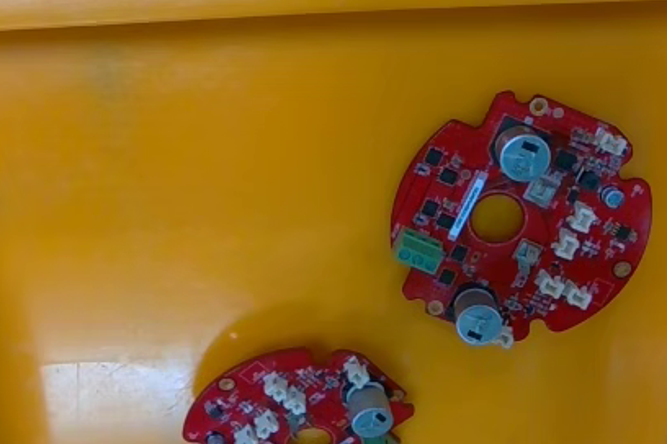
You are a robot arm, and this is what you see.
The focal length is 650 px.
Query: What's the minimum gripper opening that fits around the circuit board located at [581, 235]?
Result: 0.091 meters
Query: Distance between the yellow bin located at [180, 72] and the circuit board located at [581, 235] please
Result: 0.151 meters
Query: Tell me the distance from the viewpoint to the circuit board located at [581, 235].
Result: 0.229 meters
